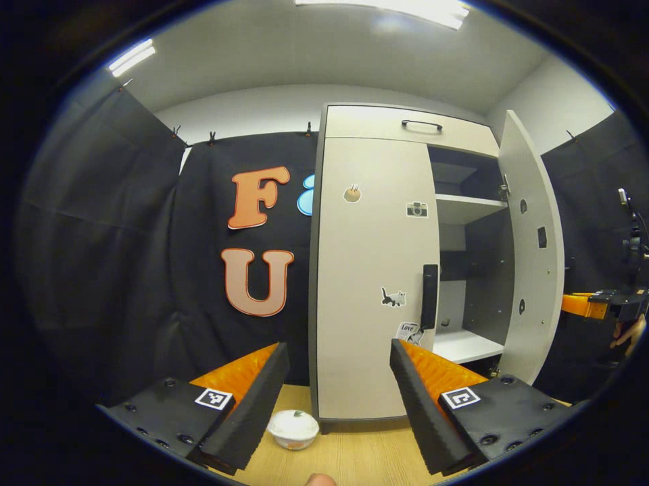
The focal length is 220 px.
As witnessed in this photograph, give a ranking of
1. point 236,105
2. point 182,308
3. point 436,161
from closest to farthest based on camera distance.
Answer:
1. point 436,161
2. point 182,308
3. point 236,105

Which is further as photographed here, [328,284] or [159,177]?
[159,177]

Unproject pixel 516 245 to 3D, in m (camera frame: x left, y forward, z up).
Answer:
(-0.496, 0.399, -0.005)

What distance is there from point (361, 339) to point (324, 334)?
79 millimetres

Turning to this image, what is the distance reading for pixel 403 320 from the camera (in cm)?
40.7

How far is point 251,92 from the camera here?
1.637 m

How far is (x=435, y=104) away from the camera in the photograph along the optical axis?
165.5 centimetres

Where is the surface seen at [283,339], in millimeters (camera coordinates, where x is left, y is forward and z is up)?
(183, 841, -476)

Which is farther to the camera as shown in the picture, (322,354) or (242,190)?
(242,190)

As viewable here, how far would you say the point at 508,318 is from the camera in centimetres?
38.9

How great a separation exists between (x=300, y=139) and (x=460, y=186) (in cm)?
78.9

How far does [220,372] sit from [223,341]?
0.974 meters

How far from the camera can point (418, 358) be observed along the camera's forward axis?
0.352ft

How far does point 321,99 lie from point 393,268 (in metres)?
2.038

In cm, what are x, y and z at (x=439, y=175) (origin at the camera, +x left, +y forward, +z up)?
(-42.3, 68.4, 28.6)

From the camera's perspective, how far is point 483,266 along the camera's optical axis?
56.5cm

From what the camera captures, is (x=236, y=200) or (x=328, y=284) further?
(x=236, y=200)

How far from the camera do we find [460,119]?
0.468 metres

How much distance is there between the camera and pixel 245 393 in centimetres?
7.5

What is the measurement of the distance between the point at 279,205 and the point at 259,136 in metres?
0.487

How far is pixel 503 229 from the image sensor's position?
0.466 metres

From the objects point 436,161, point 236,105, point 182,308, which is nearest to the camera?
point 436,161

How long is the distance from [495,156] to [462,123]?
6.07 inches
